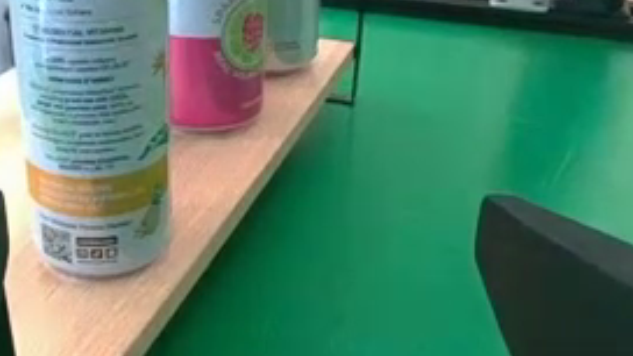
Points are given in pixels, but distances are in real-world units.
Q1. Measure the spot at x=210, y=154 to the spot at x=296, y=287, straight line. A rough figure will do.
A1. About 0.08 metres

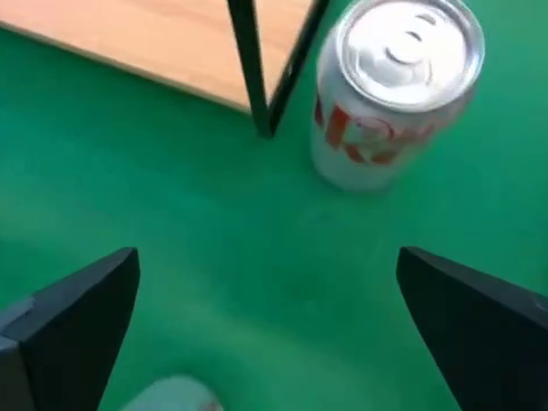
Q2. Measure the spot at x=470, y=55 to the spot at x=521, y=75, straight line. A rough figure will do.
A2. About 0.17 metres

